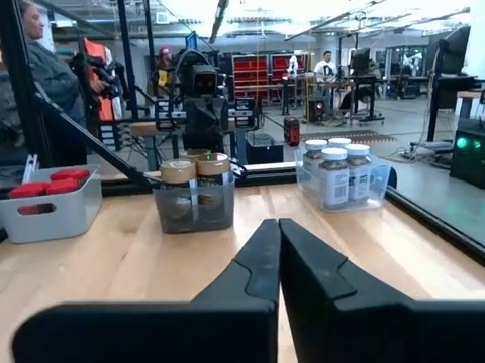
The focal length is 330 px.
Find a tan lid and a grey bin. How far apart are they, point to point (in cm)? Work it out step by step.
Tan lid: pixel (177, 169), depth ≈ 52.2 cm
Grey bin: pixel (63, 223), depth ≈ 54.8 cm
Difference across the image ≈ 21.5 cm
Depth difference = 54.8 - 52.2 = 2.6 cm
Distance = √(difference across the image² + depth difference²) = √(21.5² + 2.6²) = 21.7 cm
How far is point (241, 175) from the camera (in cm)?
78.6
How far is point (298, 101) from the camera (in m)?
5.072
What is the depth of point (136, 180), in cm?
75.6
